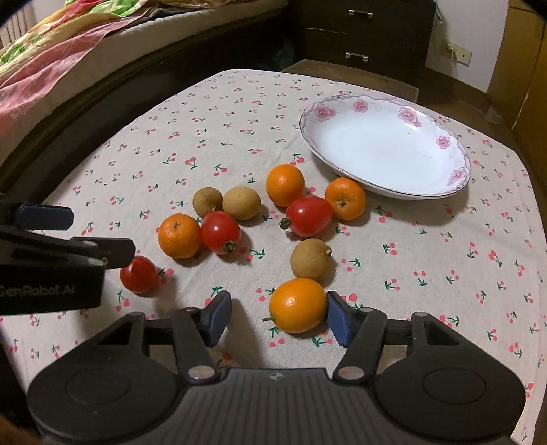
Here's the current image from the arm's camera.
Point (x=429, y=360) or point (x=308, y=366): which one is farther away from the camera? Answer in a sentence. Of point (x=429, y=360) and point (x=308, y=366), the more remote from the camera is point (x=308, y=366).
What is the depth value of point (x=453, y=341)? Roughly is fine. Answer in a sentence. The camera sees point (x=453, y=341) at a depth of 6 cm.
Point (x=329, y=163) nearer to the lens than point (x=93, y=290)? No
I'm wondering how far point (x=93, y=290) is from point (x=183, y=289). Roughly is fine. Answer in a sentence. Going straight from point (x=183, y=289) to point (x=93, y=290) covers 9 cm.
Looking at this photo, what's the depth of point (x=183, y=289)? Roughly is fine. Answer in a sentence. From the viewpoint of this photo, point (x=183, y=289) is 18 cm away.
how far point (x=308, y=366) from point (x=316, y=115)
Roughly is fine. Answer in a sentence. The actual distance between point (x=308, y=366) and point (x=316, y=115) is close to 24 cm.
Let me know the depth of point (x=316, y=115). Roughly is fine. Answer in a sentence. The camera is separated from point (x=316, y=115) by 26 cm.
